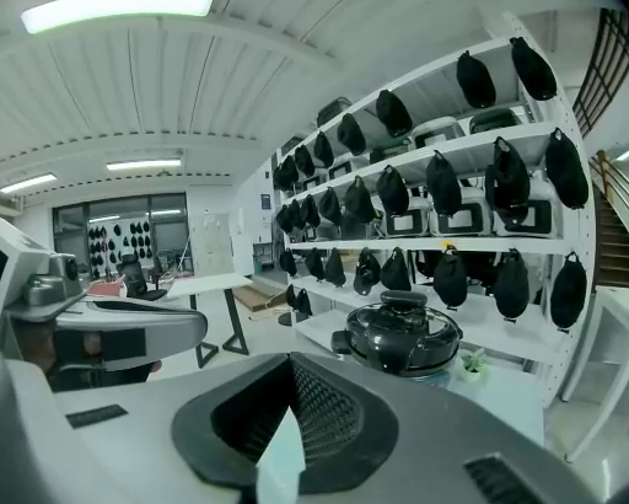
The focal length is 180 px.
Q: Can you tell if the spot at (222, 296) is more than 6.7 metres away from the camera?
A: No
Q: Can you tell if the spot at (227, 133) is more than 1.4 metres away from the camera?
A: Yes
Q: Can you tell if the spot at (327, 175) is more than 0.9 metres away from the camera?
A: Yes
Q: Can you tell if the spot at (410, 183) is more than 0.5 metres away from the camera?
A: Yes
